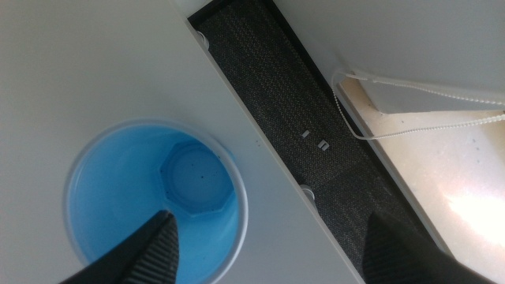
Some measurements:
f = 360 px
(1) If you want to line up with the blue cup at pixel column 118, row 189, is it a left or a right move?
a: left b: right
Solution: a
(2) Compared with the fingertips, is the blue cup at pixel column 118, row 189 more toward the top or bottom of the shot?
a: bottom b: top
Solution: b
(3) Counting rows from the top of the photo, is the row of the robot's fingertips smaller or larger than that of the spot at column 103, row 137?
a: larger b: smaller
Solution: a
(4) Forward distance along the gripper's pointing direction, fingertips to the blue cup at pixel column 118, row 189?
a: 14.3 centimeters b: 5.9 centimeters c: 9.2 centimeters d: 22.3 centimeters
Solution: b
